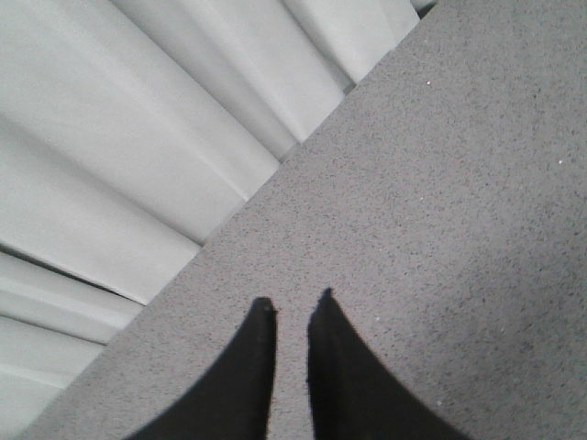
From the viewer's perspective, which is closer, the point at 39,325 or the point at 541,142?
the point at 541,142

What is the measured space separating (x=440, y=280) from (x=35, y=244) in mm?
400

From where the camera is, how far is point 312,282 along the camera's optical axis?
500mm

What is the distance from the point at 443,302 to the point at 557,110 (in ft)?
0.77

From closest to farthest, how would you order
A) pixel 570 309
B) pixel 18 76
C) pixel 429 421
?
pixel 429 421 → pixel 570 309 → pixel 18 76

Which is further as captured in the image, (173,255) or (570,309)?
(173,255)

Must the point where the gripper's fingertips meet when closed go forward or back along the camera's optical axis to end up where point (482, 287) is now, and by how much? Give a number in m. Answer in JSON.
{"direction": "forward", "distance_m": 0.300}

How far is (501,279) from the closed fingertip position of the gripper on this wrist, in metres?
0.35

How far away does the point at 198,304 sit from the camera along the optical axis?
0.56 metres

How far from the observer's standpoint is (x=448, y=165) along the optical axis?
19.59 inches

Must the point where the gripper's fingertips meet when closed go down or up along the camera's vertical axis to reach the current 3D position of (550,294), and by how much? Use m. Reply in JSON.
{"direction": "down", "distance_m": 0.046}

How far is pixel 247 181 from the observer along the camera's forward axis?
1.915ft

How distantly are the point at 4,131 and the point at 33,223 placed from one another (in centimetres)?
9.0

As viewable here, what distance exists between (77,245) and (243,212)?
0.670ft

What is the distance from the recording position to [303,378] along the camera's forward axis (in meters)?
0.45

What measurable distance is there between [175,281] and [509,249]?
39.9 centimetres

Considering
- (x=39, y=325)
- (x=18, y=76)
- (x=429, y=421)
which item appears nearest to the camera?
(x=429, y=421)

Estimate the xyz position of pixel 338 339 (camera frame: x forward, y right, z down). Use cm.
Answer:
(9.0, 0.9, 2.7)

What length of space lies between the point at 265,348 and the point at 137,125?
43.4 centimetres

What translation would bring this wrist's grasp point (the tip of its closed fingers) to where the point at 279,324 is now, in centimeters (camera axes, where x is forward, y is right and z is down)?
(37.6, -1.6, 10.1)

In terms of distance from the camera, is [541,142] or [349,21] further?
[349,21]

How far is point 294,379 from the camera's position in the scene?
0.45 m

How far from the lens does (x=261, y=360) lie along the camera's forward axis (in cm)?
8.2

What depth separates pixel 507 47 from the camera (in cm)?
54.4

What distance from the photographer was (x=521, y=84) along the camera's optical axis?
50.8 centimetres

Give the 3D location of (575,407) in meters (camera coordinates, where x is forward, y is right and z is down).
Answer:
(0.342, 0.211, 0.154)

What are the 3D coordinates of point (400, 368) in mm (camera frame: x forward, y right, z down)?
(413, 96, 151)
